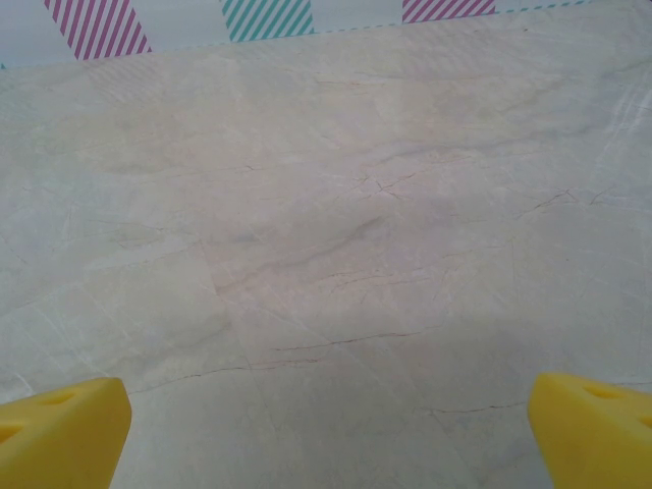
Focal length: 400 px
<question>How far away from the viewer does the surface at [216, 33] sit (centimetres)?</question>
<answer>41</answer>
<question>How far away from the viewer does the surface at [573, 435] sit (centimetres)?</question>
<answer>8</answer>
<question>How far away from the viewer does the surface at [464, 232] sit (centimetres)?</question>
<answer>21</answer>
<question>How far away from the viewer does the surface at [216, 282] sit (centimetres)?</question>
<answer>20</answer>
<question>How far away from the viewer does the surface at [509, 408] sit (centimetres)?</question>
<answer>15</answer>
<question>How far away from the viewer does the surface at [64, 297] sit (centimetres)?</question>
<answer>21</answer>
